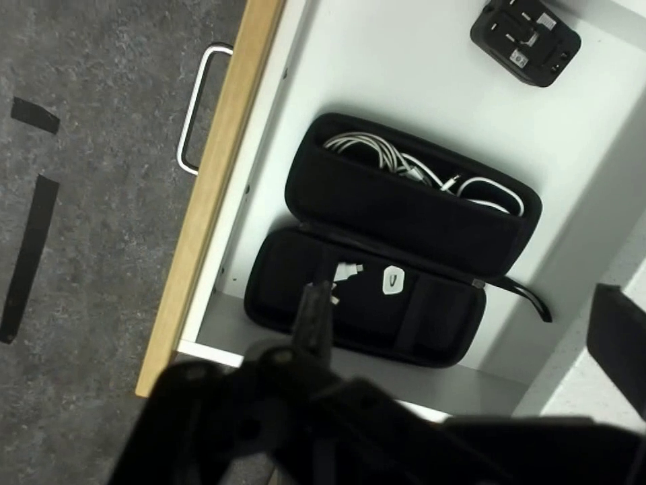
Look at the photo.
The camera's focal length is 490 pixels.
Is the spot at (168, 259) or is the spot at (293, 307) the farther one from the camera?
the spot at (168, 259)

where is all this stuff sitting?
it's inside an open white drawer with a wooden front, above a dark grey floor.

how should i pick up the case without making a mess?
fold it shut and close it first so the cables and little white pieces don't fall out.

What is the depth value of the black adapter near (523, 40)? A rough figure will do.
roughly 0.40 meters

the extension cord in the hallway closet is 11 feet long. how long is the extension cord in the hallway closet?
11 feet

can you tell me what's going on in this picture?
a gripper is over an open drawer holding an unzipped black case with white cables and small adapters, plus a black plug adapter in the corner.

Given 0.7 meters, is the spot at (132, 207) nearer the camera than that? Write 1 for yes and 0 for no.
0

